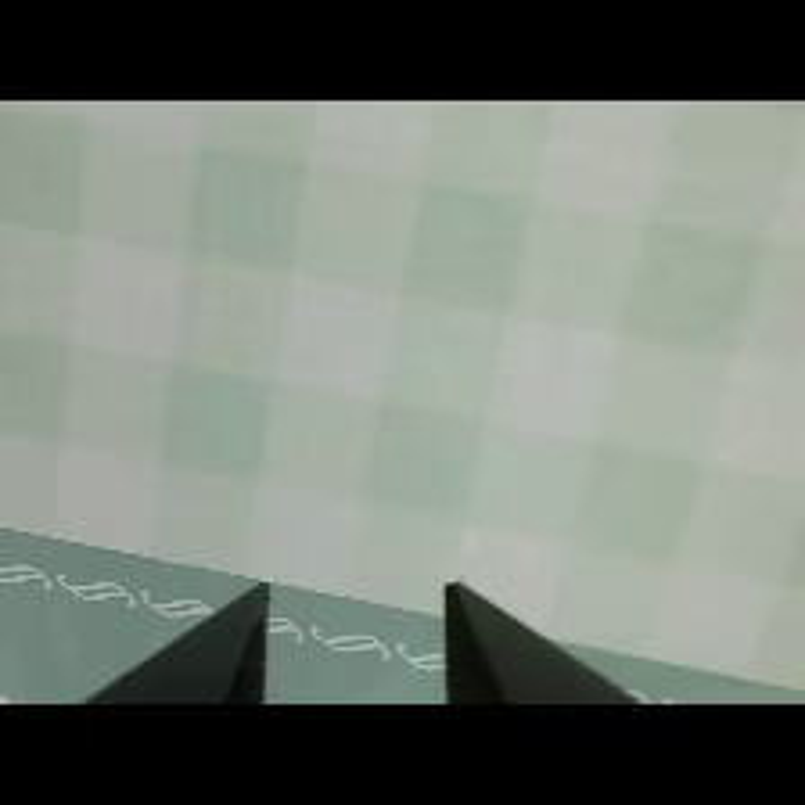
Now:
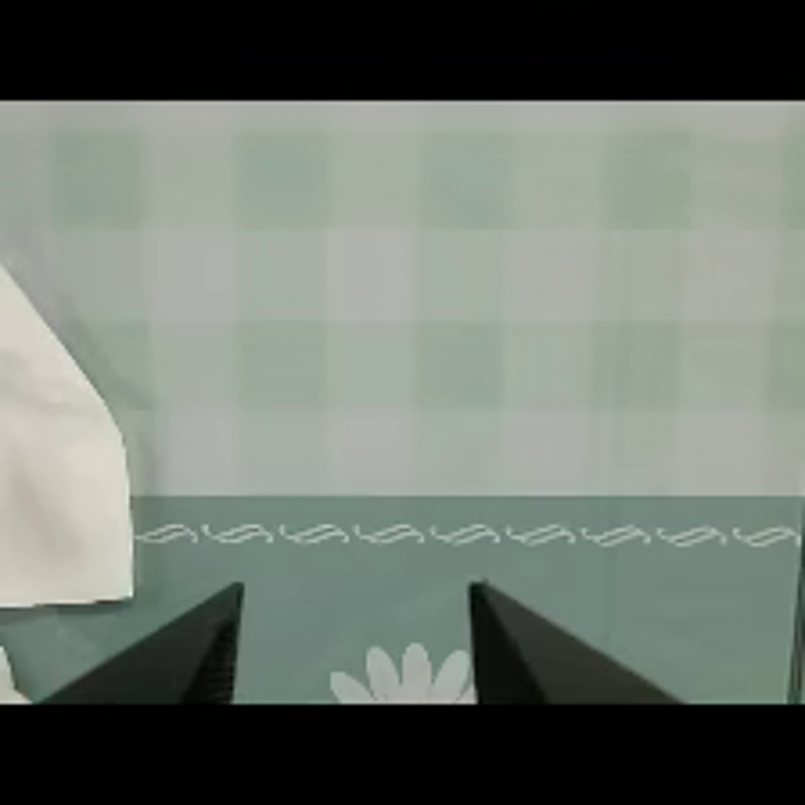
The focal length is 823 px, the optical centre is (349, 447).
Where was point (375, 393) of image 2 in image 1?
[727, 557]
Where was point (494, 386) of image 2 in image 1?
out of view
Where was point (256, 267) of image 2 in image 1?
[624, 382]
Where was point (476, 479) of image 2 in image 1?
out of view
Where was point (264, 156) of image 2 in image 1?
[674, 251]
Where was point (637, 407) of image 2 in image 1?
out of view
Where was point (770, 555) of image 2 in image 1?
out of view
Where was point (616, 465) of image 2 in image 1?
out of view
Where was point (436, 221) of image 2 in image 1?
out of view
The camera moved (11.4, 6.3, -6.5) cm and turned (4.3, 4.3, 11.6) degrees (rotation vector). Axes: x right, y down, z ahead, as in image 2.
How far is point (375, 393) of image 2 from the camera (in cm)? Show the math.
Same point in image 1: (727, 557)
Lens distortion: small
Without the rotation = (727, 557) rotated by (-4.3, -4.3, -11.6) degrees = (678, 545)
Disparity in x = 678 - 375 = 303 px
Pixels from centre = 678 - 349 = 329 px
Depth = (focal length * move right - pixels from centre * move ahead) / disparity = (823 * 11.4 - 329 * (-6.5)) / 303 = (9382.2 - (-2138.5)) / 303 = 11520.7 / 303 = 38.0 cm
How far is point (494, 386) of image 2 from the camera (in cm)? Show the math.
Same point in image 1: out of view, so can't triangulate
Estimated depth ≈ 38.2 cm
